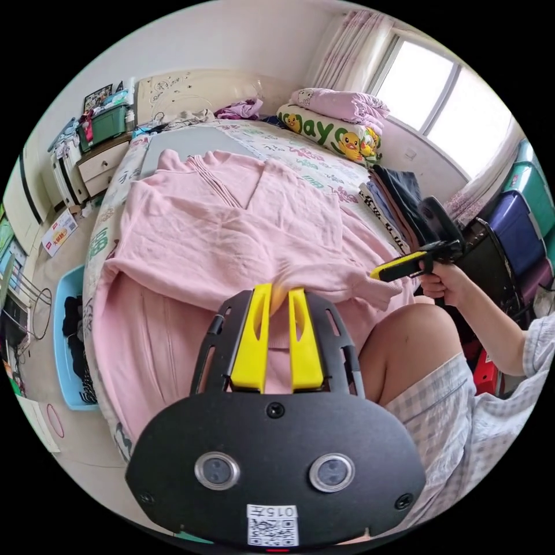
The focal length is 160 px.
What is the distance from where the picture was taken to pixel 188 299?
0.195 meters

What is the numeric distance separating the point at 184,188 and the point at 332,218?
1.328ft

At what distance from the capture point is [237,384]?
60 millimetres

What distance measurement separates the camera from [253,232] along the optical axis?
11.15 inches

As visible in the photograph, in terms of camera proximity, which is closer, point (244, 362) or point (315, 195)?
point (244, 362)

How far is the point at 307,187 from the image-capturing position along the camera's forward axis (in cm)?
47.1

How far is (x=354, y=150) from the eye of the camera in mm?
890

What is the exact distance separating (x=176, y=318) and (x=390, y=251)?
0.540m

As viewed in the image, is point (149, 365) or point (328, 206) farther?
point (328, 206)

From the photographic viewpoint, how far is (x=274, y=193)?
0.400 meters

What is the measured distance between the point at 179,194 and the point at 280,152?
595mm

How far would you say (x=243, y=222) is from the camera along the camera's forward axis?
28.7cm

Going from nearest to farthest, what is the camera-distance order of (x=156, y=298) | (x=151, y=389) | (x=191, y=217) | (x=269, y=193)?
(x=151, y=389) → (x=156, y=298) → (x=191, y=217) → (x=269, y=193)

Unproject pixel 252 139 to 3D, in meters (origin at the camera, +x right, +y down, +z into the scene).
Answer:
(-0.158, -0.841, 0.724)

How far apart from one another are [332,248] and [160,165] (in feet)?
1.893

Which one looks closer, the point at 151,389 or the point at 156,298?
the point at 151,389

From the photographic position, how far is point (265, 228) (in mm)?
304

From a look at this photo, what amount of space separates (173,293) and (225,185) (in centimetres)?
32.9

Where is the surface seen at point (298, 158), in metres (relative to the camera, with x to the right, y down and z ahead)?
(0.092, -0.606, 0.654)

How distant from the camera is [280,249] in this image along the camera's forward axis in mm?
295

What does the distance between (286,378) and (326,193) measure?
1.782ft

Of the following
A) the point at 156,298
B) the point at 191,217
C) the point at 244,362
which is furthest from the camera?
the point at 191,217

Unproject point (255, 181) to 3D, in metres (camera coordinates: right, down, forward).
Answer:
(-0.070, -0.297, 0.418)
